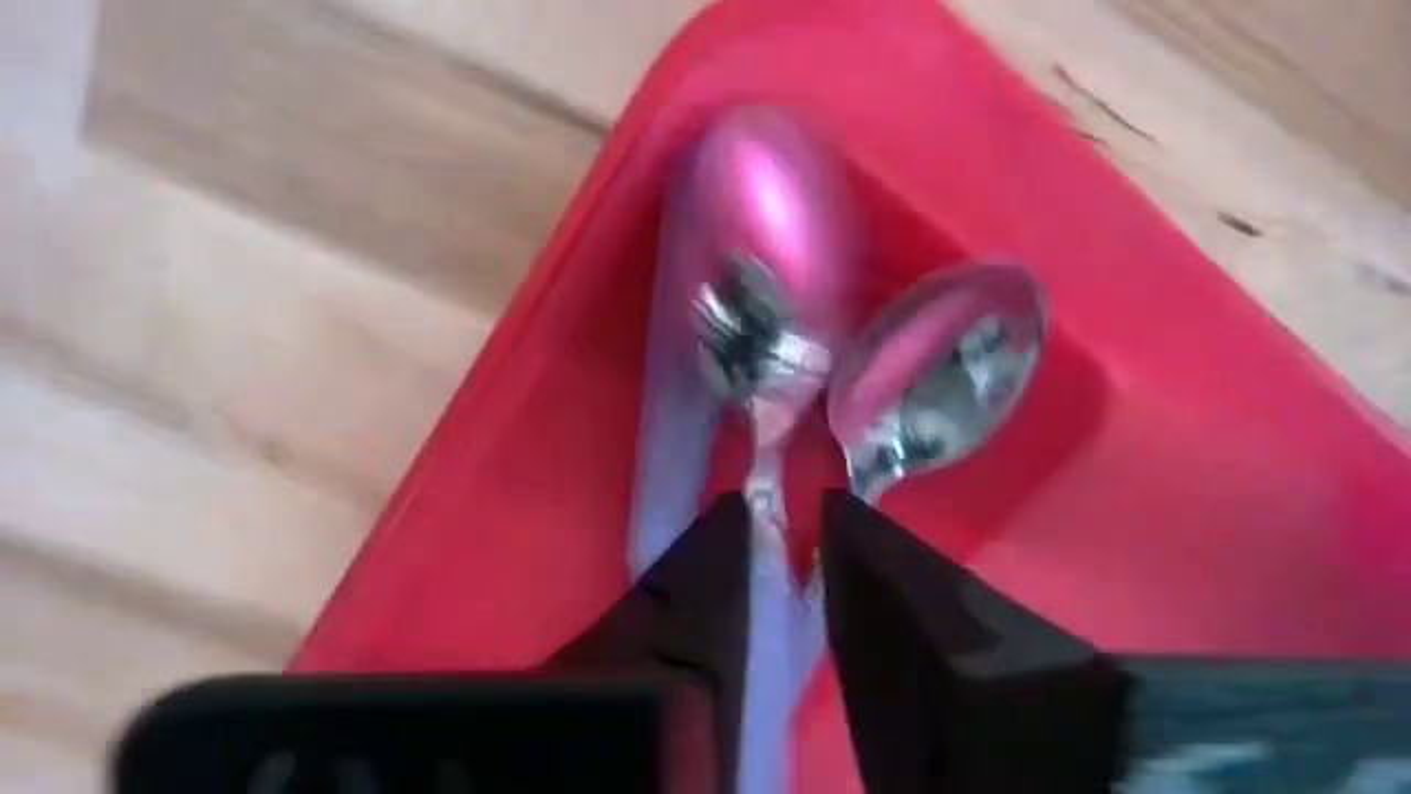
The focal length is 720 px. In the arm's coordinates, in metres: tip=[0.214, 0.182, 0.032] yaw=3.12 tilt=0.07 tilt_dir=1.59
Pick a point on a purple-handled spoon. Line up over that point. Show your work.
Purple-handled spoon: at (759, 287)
Going straight down, the gripper lands at: (775, 432)
Offset right in the picture ≈ -0.004 m
Offset up in the picture ≈ 0.028 m
Picture right, in the arm's axes = (cos(yaw), sin(yaw)) = (cos(3.12), sin(3.12)) = (-1.000, 0.022)
Picture up, in the arm's axes = (-sin(yaw), cos(yaw)) = (-0.022, -1.000)
Move = offset right × picture right + offset up × picture up = -0.004 × (-1.000, 0.022) + 0.028 × (-0.022, -1.000) = (0.003, -0.028) m
New position = tip + move = (0.214, 0.182) + (0.003, -0.028) = (0.217, 0.154) m
Distance to move = √(0.003² + (-0.028)²) = 0.028 m
Lined up before moving (within 0.02 m)? 0.028 ≥ 0.02, so no
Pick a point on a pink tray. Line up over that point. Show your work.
Pink tray: at (1235, 550)
Going straight down, the gripper lands at: (775, 432)
Offset right in the picture ≈ 0.115 m
Offset up in the picture ≈ -0.043 m
Picture right, in the arm's axes = (cos(yaw), sin(yaw)) = (cos(3.12), sin(3.12)) = (-1.000, 0.022)
Picture up, in the arm's axes = (-sin(yaw), cos(yaw)) = (-0.022, -1.000)
Move = offset right × picture right + offset up × picture up = 0.115 × (-1.000, 0.022) + (-0.043) × (-0.022, -1.000) = (-0.114, 0.046) m
New position = tip + move = (0.214, 0.182) + (-0.114, 0.046) = (0.100, 0.228) m
Distance to move = √((-0.114)² + 0.046²) = 0.123 m
Lined up before moving (within 0.02 m)? 0.123 ≥ 0.02, so no
